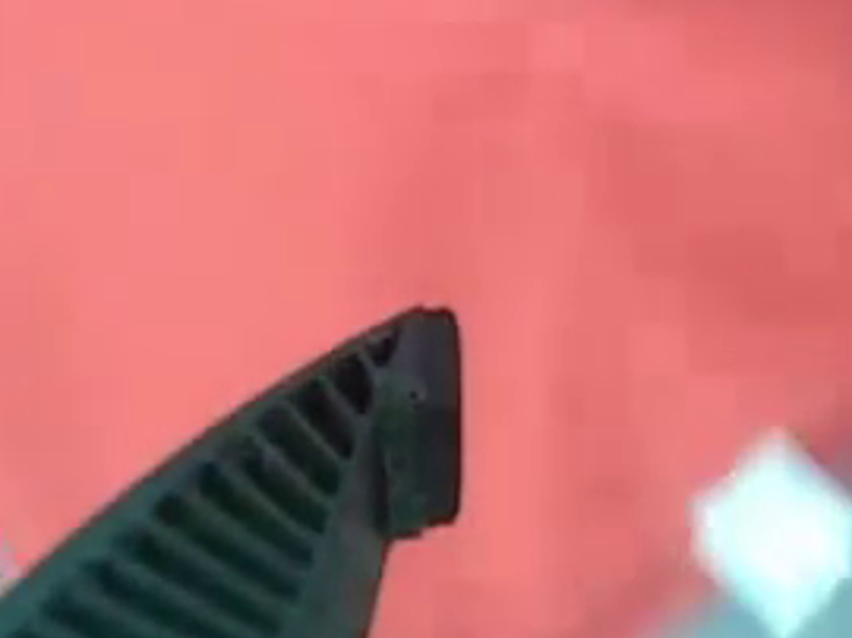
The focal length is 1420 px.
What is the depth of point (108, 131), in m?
0.206
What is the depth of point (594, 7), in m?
0.195
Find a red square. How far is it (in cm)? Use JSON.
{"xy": [468, 61], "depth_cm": 19.8}
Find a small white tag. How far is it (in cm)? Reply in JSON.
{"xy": [781, 532], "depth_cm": 20.3}
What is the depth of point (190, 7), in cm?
20.2
